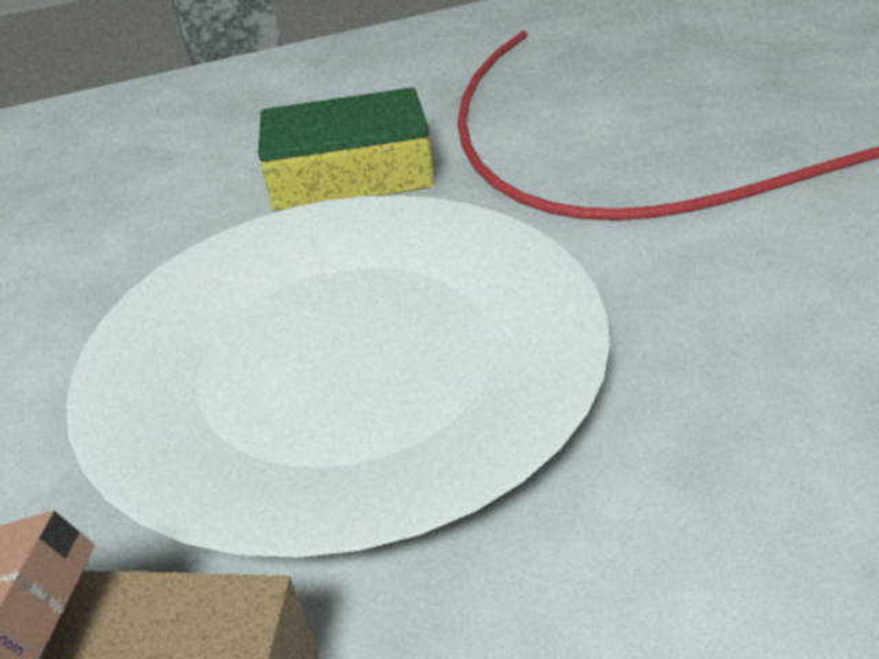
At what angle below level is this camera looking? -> About 39°
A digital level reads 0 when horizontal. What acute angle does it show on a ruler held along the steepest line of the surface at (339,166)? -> About 90°
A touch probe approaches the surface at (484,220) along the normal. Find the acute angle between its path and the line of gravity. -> About 15°
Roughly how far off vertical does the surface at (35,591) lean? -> About 20°
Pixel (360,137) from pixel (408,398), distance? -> About 18 cm
